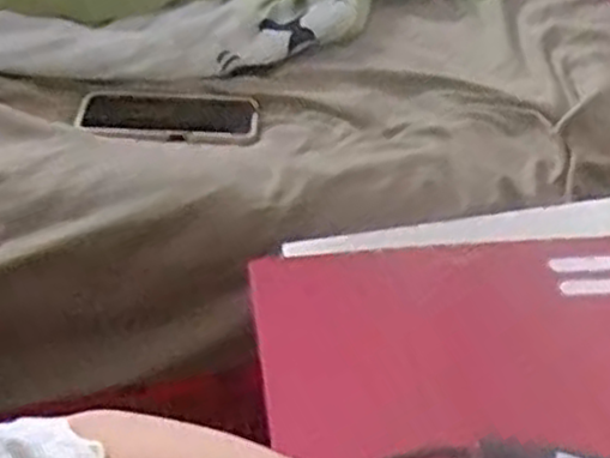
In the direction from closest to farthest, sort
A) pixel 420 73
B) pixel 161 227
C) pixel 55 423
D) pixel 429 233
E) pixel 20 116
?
pixel 55 423 < pixel 429 233 < pixel 161 227 < pixel 20 116 < pixel 420 73

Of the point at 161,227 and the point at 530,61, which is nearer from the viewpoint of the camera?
the point at 161,227

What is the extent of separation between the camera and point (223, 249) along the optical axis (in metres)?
0.754

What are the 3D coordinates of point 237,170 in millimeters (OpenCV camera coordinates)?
(-58, -51, 788)

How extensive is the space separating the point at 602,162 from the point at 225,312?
0.375 meters

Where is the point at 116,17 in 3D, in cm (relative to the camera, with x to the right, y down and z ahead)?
(-20.2, -22.8, 96.2)

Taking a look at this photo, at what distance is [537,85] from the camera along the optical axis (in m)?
0.907

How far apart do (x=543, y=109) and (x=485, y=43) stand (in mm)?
133

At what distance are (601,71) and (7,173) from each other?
0.593 meters

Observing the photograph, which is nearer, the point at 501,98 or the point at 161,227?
the point at 161,227

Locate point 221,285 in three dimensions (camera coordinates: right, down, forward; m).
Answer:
(-0.070, 0.047, 0.770)

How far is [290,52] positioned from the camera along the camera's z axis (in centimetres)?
94.7

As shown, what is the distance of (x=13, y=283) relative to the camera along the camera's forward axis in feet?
2.382

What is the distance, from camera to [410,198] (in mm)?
783

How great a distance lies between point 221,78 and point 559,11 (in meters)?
0.425

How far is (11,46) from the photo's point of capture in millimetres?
904

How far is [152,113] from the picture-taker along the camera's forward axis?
2.966 ft

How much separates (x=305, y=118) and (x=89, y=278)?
0.263m

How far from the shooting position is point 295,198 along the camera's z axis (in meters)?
0.768

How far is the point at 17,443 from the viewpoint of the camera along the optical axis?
346 millimetres

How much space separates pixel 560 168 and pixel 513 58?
0.174 meters

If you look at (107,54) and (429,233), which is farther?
(107,54)

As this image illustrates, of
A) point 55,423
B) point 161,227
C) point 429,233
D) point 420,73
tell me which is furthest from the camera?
point 420,73
